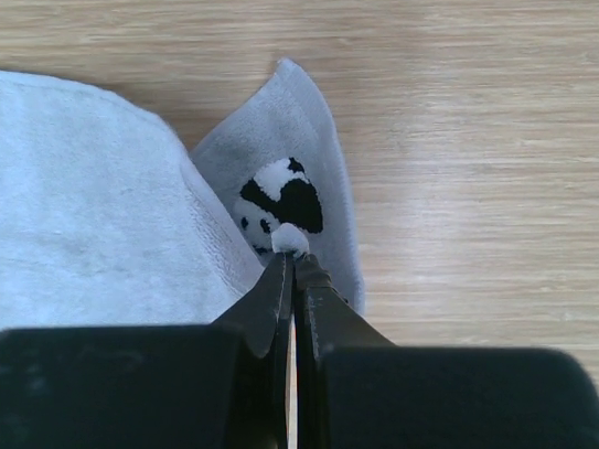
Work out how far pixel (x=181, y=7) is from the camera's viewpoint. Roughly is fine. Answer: 25 centimetres
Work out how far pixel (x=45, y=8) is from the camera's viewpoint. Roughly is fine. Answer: 25 centimetres
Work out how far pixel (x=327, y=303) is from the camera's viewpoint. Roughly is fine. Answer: 10 centimetres
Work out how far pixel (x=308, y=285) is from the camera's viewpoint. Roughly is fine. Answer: 11 centimetres
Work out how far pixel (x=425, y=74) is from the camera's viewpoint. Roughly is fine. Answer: 26 centimetres
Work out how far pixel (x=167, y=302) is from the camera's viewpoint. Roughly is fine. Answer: 30 centimetres
